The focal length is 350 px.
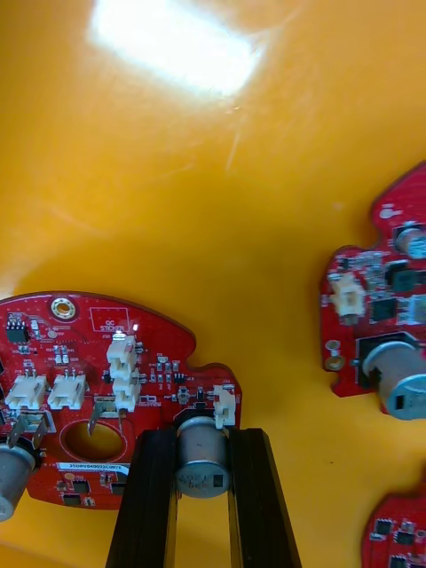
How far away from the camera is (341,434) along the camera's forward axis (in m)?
0.119

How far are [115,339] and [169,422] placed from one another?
3.2 cm

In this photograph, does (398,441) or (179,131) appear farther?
(398,441)

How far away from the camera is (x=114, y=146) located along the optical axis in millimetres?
91

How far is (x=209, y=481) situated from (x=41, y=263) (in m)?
0.076

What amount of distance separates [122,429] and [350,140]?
106mm

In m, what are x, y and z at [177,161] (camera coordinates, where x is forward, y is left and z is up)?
(0.092, 0.007, 0.030)

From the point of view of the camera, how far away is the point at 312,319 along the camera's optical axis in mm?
106

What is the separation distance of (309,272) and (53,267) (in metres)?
0.074

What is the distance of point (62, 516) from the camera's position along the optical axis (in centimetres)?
13.2

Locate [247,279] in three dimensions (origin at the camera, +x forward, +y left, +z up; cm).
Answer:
(10.2, -1.2, -0.1)

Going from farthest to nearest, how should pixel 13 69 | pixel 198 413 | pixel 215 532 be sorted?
pixel 215 532, pixel 198 413, pixel 13 69

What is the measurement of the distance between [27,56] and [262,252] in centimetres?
7.8

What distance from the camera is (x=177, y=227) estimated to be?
0.319ft

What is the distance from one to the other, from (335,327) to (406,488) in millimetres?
80

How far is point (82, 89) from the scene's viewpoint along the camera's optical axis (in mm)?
87

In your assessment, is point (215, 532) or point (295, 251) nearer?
point (295, 251)

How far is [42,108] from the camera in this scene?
3.47 inches

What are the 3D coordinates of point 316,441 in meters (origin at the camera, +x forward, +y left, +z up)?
(0.120, -0.039, -0.058)

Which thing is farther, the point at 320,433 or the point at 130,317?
the point at 320,433

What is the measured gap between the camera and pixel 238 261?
0.100 metres

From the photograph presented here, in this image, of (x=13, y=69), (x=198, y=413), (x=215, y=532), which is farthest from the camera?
(x=215, y=532)

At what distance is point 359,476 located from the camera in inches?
4.95
